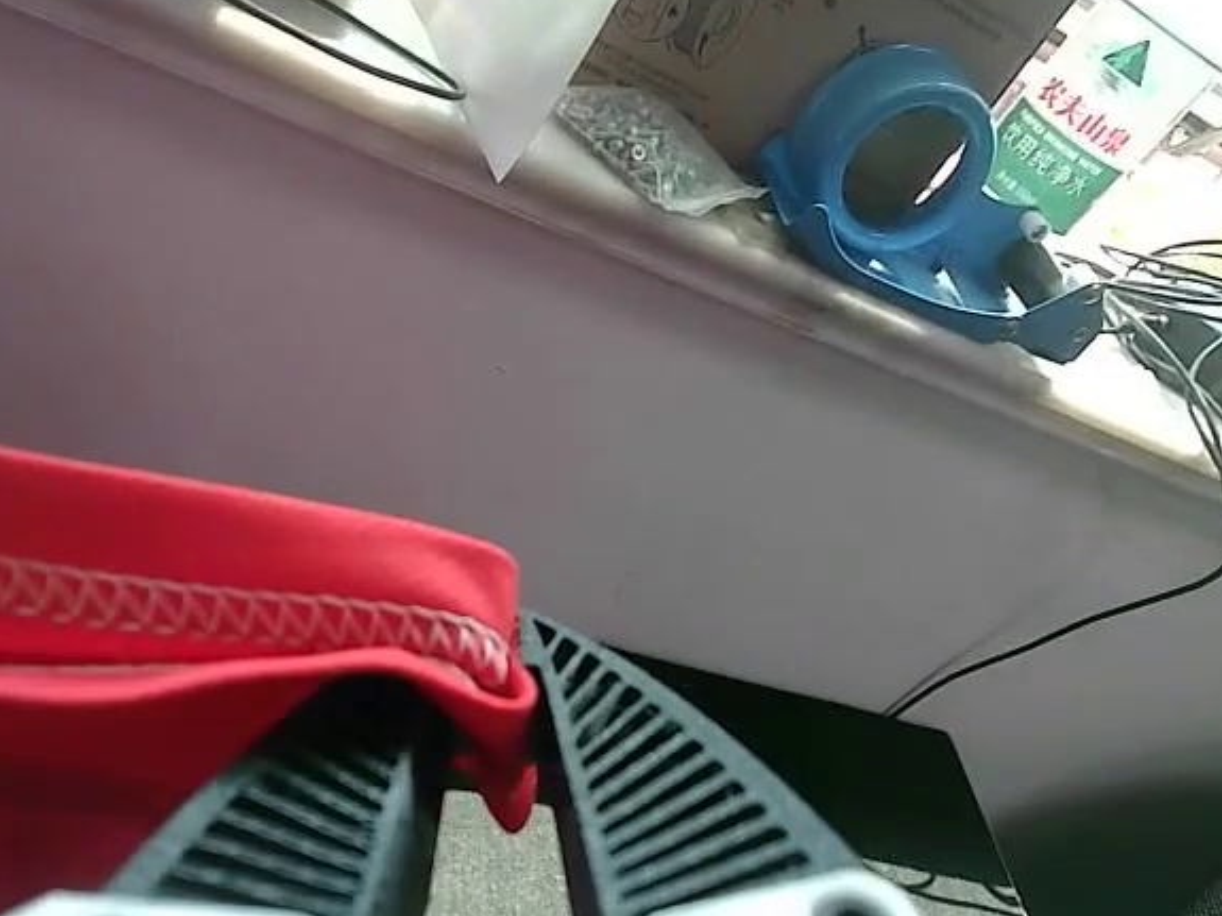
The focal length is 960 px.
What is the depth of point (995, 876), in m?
0.555
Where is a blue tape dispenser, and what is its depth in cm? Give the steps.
Position in the image: (965, 262)
Opposite edges: (819, 88), (1054, 360)
Size in the image = √((1054 − 819)² + (360 − 88)²) = 359 px
Real size ≈ 14.9 cm
Distance from the camera = focal length × real size ÷ size in the image = 960 × 14.9 ÷ 359 = 39.8 cm
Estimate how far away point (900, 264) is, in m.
0.393
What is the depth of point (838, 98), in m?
0.363
